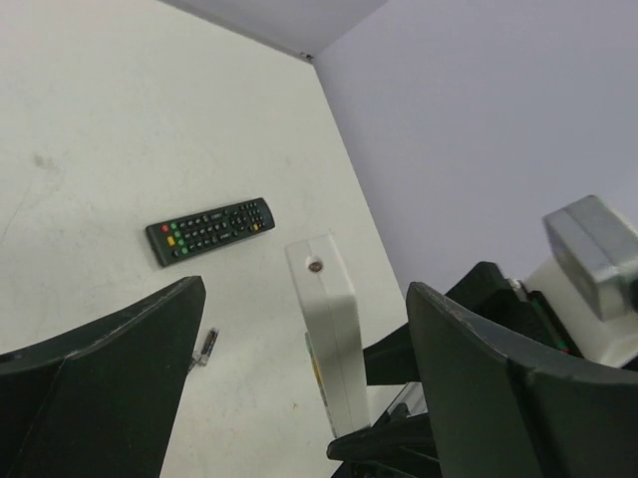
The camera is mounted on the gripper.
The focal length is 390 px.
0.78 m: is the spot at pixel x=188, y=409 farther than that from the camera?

no

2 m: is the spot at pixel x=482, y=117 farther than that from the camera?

no

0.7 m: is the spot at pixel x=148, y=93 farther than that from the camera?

no

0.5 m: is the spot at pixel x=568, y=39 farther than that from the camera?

yes

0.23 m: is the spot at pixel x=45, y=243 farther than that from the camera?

yes

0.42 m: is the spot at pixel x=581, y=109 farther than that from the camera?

yes

